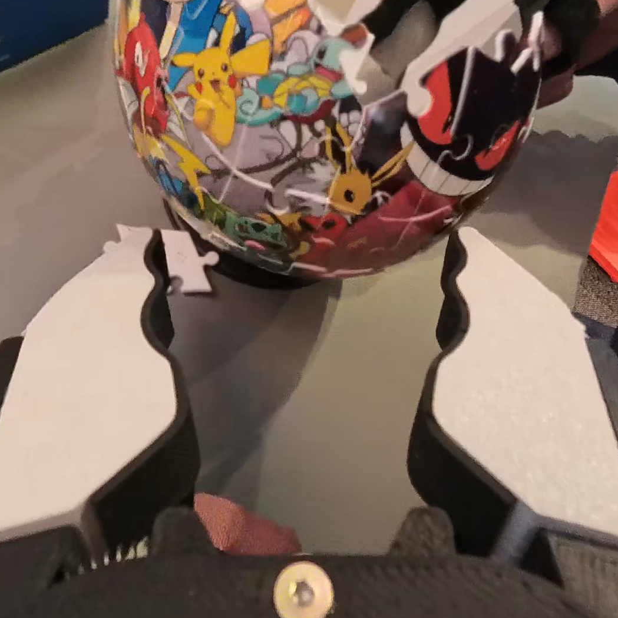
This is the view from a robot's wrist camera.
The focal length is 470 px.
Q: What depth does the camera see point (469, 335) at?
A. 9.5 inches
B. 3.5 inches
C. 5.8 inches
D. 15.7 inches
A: B.
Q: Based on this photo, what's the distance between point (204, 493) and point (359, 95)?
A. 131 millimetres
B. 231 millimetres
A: A.
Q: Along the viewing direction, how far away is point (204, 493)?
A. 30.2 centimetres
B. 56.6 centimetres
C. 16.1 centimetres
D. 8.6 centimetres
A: C.
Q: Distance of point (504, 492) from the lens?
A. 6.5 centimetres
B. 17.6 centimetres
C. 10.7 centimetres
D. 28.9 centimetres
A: A.
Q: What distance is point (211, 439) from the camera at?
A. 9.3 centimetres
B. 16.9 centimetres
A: B.
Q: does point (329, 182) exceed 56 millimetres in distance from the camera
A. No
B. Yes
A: B.
